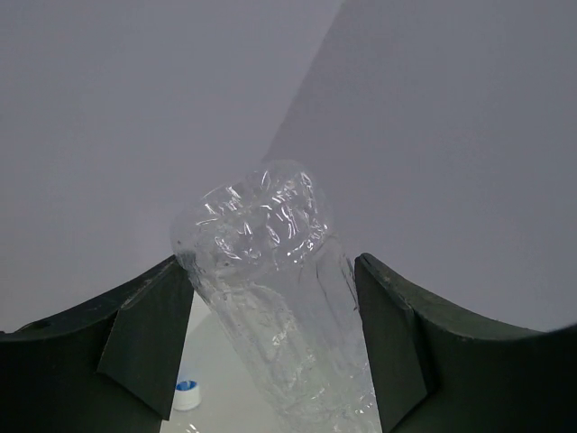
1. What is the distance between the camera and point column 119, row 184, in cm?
41.2 centimeters
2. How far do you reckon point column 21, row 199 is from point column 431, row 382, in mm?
392 millimeters
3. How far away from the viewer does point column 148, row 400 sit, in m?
0.099 meters
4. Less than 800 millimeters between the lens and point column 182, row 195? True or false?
true
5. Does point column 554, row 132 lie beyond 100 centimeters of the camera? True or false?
false
